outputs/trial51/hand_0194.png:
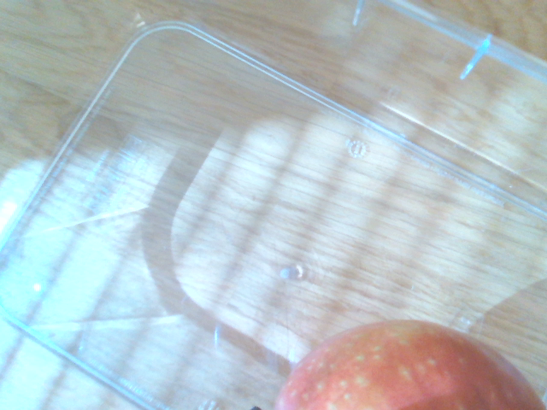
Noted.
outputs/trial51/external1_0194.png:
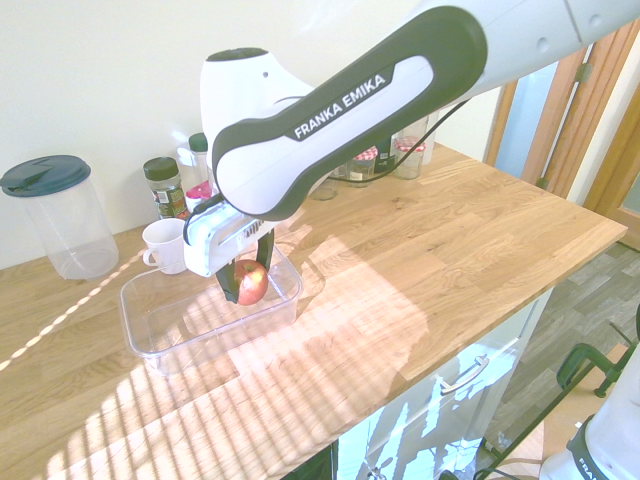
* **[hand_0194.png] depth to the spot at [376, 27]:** 9.0 in
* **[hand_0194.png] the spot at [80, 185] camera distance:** 8.9 in
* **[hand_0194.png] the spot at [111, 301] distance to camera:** 8.6 in
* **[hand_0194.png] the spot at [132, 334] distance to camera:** 8.5 in
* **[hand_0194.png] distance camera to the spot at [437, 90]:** 8.8 in
